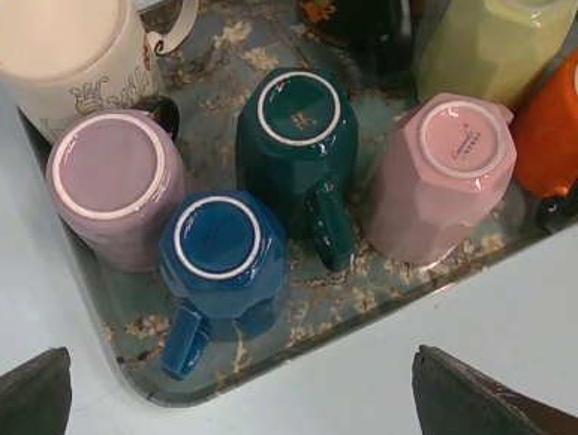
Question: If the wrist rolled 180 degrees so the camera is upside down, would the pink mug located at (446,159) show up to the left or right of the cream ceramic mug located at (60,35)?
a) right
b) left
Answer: b

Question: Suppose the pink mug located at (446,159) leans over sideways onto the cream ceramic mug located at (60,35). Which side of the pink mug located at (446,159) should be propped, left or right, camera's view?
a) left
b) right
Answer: a

